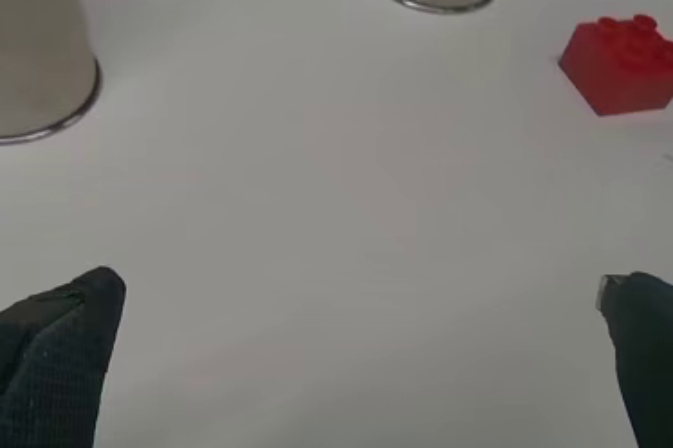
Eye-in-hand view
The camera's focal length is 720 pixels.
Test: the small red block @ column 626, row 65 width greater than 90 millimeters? no
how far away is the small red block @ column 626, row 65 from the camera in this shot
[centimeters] ~25.0 centimeters
